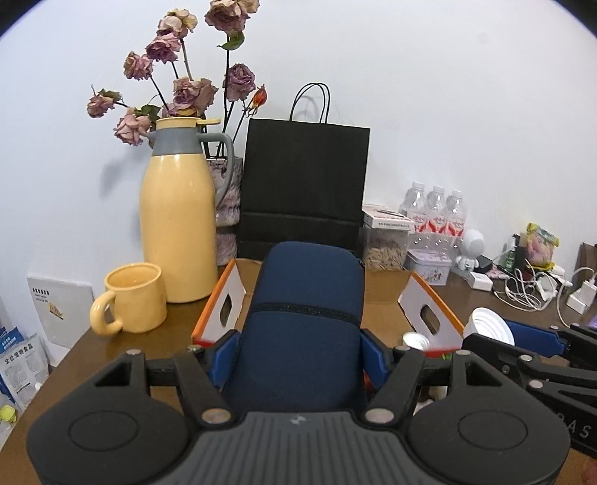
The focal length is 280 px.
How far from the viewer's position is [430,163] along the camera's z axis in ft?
2.067

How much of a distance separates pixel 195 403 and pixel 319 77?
27.43 inches

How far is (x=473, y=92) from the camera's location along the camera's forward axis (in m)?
0.541

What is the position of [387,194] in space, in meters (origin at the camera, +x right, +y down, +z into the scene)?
(0.223, -0.192, 0.665)

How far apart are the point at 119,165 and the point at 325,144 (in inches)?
22.04

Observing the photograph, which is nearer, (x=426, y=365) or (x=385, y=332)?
(x=426, y=365)

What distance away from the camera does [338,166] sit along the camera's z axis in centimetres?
53.3

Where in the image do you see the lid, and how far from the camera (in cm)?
(489, 328), 14.8 cm

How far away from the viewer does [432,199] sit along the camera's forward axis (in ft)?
2.136

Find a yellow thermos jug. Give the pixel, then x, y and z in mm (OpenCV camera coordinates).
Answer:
(177, 232), at (-194, -59, 409)

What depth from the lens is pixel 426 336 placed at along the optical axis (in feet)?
1.289

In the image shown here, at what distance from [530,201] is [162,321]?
1056 mm

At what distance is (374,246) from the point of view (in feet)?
1.939

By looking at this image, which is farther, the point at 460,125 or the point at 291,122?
the point at 460,125

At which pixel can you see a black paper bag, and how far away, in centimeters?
[304,193], 55.9 centimeters

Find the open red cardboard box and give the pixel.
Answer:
[429,310]

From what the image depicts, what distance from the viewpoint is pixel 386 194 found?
665mm

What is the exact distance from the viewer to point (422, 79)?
540 mm

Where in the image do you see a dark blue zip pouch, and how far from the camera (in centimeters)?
(304,320), 13.7 centimeters

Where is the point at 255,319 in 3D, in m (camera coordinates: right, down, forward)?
(-0.022, 0.026, 0.140)

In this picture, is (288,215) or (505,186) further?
(505,186)

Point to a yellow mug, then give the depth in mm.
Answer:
(130, 302), 339 mm

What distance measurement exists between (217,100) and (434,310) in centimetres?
64.8
